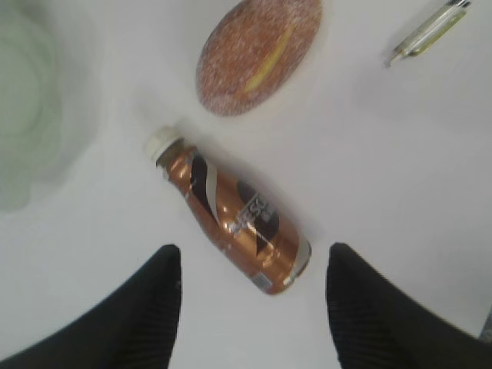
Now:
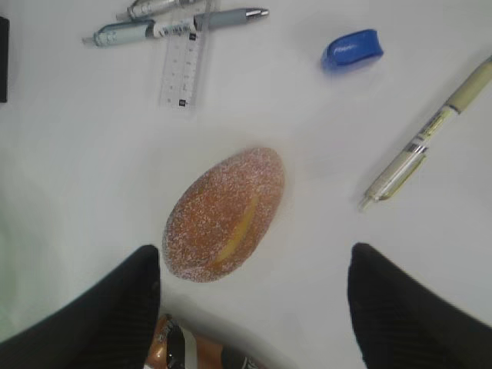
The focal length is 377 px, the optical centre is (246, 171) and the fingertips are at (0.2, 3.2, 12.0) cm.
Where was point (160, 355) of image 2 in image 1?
[185, 173]
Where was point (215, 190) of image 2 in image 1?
[253, 13]
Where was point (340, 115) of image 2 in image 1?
out of view
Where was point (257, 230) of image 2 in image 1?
[287, 61]
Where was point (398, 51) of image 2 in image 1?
out of view
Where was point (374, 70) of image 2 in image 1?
out of view
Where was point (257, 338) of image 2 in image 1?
[269, 180]
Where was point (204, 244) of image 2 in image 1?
[235, 69]
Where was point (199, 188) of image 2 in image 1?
[238, 11]
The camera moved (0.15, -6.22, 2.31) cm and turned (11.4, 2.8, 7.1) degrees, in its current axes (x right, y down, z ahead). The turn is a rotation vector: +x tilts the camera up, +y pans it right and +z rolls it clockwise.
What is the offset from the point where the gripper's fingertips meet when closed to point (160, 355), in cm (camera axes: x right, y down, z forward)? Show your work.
Match in image 1: (185, 173)
Lens distortion: small
Corrected for the turn = (185, 173) rotated by (-11.4, -2.8, -7.1) degrees = (170, 258)
Disparity in y = 258 - 355 = -97 px
Pixels from centre = 258 - 171 = 87 px
Depth = (focal length * move down - pixels from centre * move ahead) / disparity = (377 * (-6.22) - 87 * 2.31) / (-97) = (-2344.94 - 200.97) / (-97) = -2545.91 / (-97) = 26.2 cm
Right of the camera ≈ -5.9 cm
Down from the camera ≈ 12.6 cm
From the fingertips = (right, down, depth) - fingertips = (-5.9, 12.6, 26.2) - (0.2, 3.2, 12.0) = (-6.1, 9.4, 14.2) cm
If I closed now, would that point be between the fingertips? no
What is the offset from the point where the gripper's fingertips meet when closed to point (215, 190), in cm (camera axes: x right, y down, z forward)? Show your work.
Match in image 1: (253, 13)
Lens distortion: small
Corrected for the turn = (253, 13) rotated by (-11.4, -2.8, -7.1) degrees = (221, 97)
Disparity in y = 97 - 190 = -93 px
Pixels from centre = 97 - 171 = -74 px
Depth = (focal length * move down - pixels from centre * move ahead) / disparity = (377 * (-6.22) - (-74) * 2.31) / (-93) = (-2344.94 - (-170.94)) / (-93) = -2174 / (-93) = 23.4 cm
Right of the camera = (x - centre x) * depth / focal length = (215 - 246) * 23.4 / 377 = -1.9 cm
Down from the camera = (y - centre y) * depth / focal length = (190 - 171) * 23.4 / 377 = 1.2 cm
From the fingertips = (right, down, depth) - fingertips = (-1.9, 1.2, 23.4) - (0.2, 3.2, 12.0) = (-2.1, -2.0, 11.4) cm
If I closed now, would that point be between the fingertips? no
